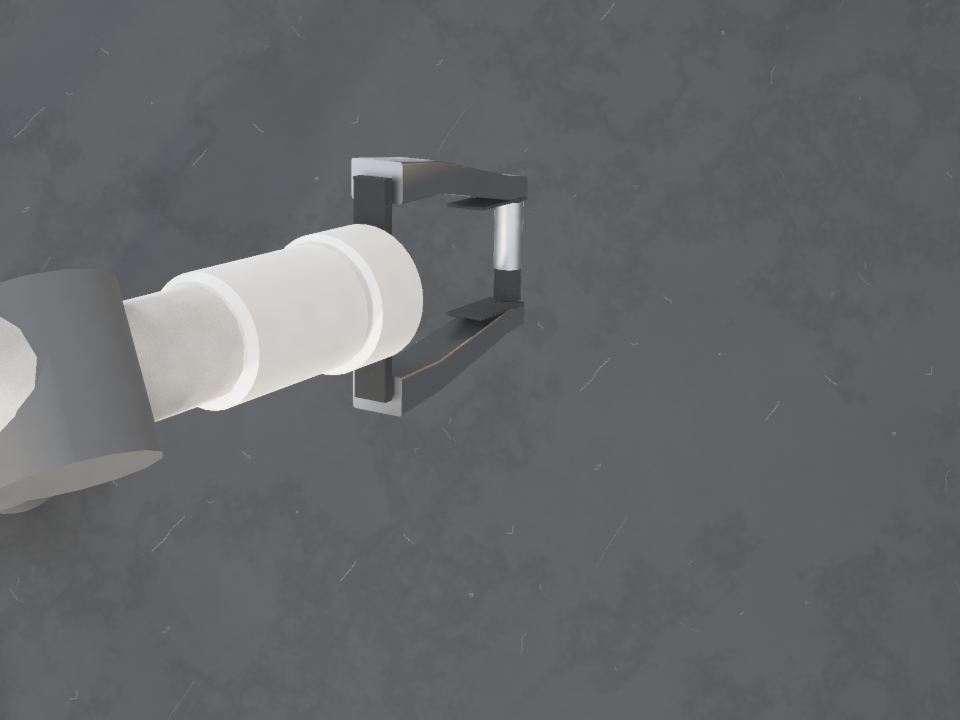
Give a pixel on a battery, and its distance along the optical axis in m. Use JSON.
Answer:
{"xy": [508, 252], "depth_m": 0.722}

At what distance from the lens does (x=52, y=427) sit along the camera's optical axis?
0.450m

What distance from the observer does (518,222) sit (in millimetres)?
720

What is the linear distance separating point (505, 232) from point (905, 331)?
0.923ft

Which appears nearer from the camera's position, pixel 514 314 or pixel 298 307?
pixel 298 307

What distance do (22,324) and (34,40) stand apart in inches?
19.24

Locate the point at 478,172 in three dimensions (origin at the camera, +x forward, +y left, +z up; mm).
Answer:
(672, 1, 86)

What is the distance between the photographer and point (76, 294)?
46.4 centimetres

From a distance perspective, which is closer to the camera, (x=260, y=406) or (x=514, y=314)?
(x=514, y=314)

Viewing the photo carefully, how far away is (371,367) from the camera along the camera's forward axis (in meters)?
0.637

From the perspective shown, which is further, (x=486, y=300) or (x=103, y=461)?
(x=486, y=300)

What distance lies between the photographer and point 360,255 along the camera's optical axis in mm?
587

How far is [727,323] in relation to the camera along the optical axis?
862mm

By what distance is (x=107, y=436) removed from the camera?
45.5 cm

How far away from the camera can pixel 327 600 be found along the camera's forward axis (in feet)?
2.735

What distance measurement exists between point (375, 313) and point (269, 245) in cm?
29.8

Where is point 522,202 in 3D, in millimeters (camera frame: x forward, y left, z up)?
(720, -21, 78)

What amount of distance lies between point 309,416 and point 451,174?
9.73 inches
